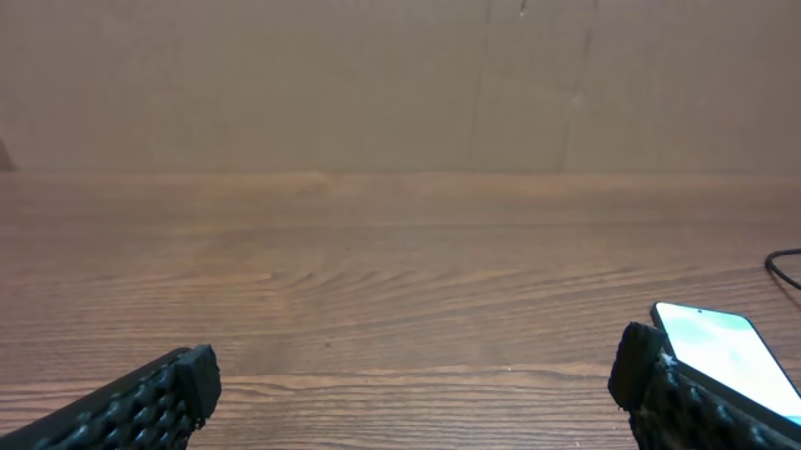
### How far do I shift left or right to line up with the phone (inches)? Roughly is fine.
10 right

### How far ahead of the fingertips is the phone, measured along the gripper's pointing direction (inches)? Roughly is fine. Number only.
7

